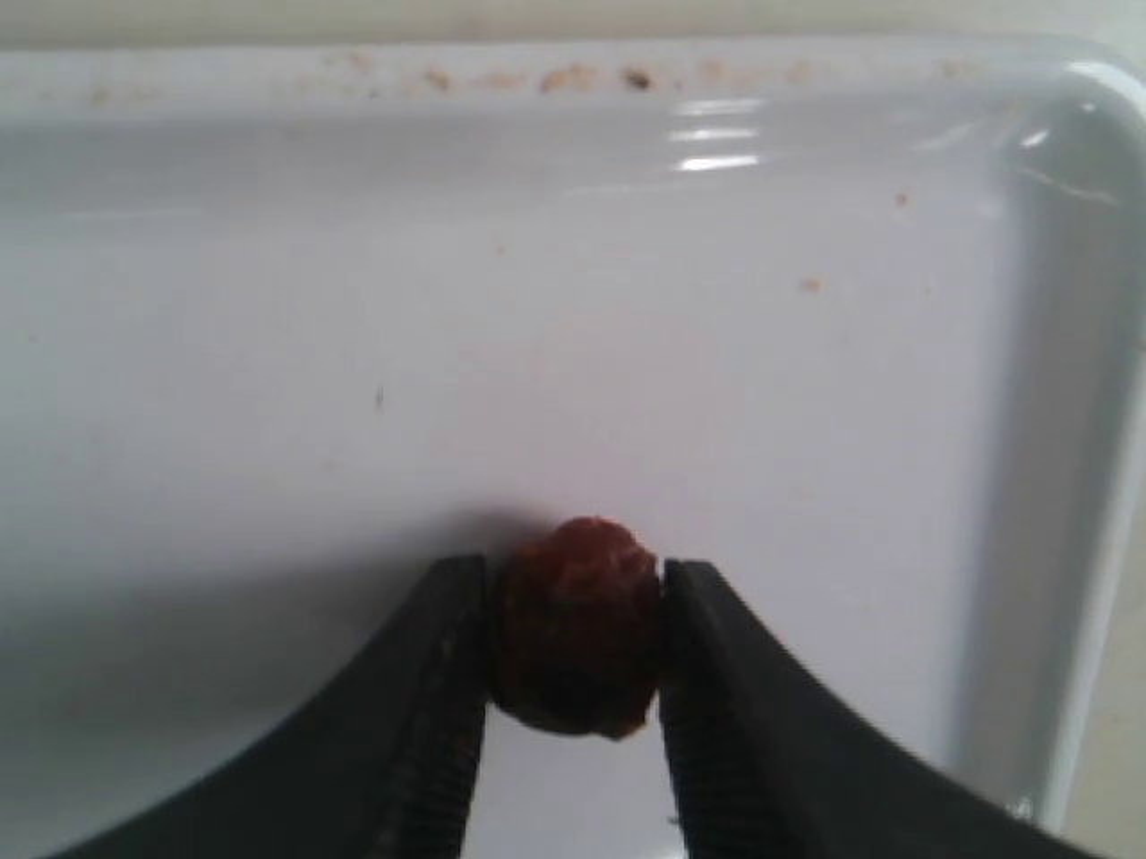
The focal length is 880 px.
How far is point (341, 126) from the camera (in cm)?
9.5
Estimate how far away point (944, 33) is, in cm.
11.3
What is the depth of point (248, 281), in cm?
10.2
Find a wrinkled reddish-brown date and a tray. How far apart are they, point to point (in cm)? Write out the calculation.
Wrinkled reddish-brown date: pixel (577, 623), depth: about 10.9 cm
Tray: pixel (271, 323), depth: about 10.4 cm
Difference in the image plane: about 5.2 cm
Depth difference = 10.9 - 10.4 = 0.5 cm
Total distance = sqrt(difference in the image plane^2 + depth difference^2) = sqrt(5.2^2 + 0.5^2) = 5.2 cm
